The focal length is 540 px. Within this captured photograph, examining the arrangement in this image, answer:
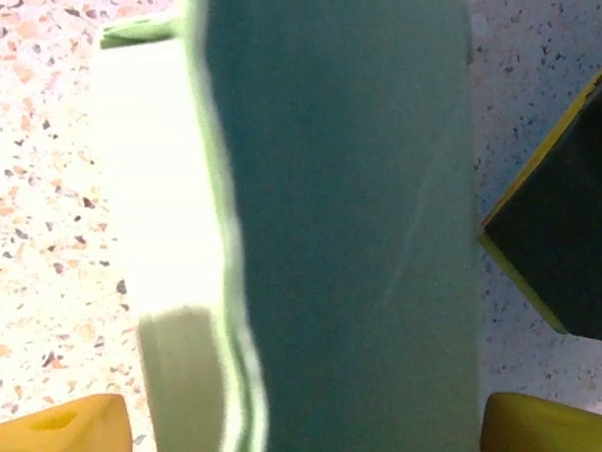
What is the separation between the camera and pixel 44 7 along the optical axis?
4.73 inches

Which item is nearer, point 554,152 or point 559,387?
point 554,152

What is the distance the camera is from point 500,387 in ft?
0.673

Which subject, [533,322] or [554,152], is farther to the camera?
[533,322]

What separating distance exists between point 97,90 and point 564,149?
103 millimetres

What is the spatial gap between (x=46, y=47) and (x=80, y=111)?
0.016 metres

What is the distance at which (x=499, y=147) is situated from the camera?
18.8cm

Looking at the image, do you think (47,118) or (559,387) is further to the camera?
(559,387)

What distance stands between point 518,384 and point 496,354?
20 mm

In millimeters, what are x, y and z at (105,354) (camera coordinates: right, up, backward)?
(-50, -33, -137)

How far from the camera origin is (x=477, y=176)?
18.5 cm

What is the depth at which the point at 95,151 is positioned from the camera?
0.424ft

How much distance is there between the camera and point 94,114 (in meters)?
0.128

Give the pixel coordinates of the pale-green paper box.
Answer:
(337, 228)

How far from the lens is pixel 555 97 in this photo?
19.7 centimetres

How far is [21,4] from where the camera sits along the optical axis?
0.387 ft

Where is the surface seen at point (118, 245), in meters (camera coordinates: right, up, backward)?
(-0.046, -0.005, -0.134)
